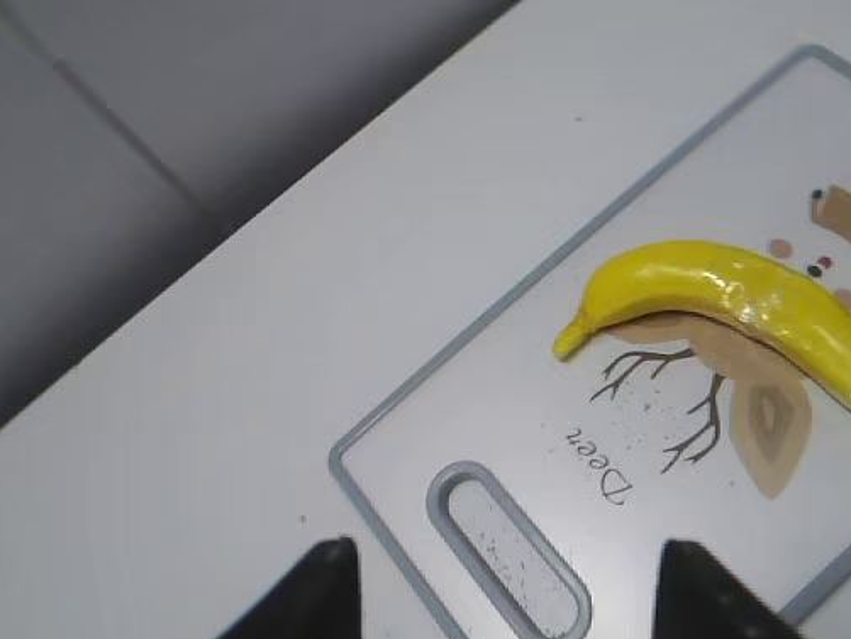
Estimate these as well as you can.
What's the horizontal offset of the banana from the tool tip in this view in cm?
Right by 11.2 cm
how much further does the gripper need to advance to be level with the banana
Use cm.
29.0 cm
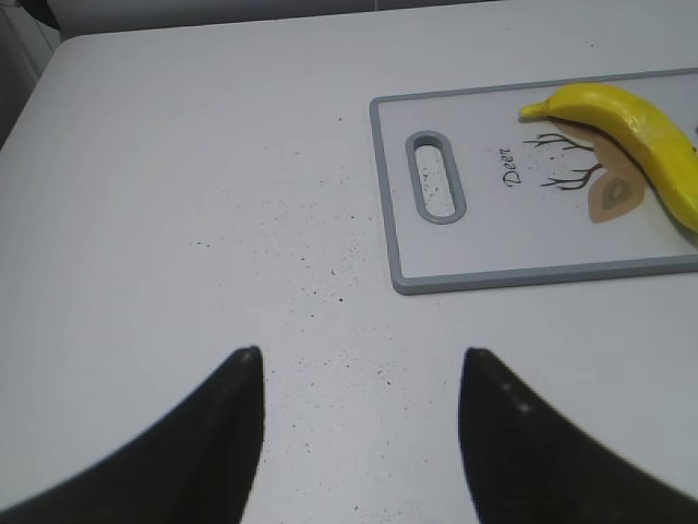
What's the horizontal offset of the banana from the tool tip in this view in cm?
Right by 23.8 cm
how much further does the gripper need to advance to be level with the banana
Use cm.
31.5 cm
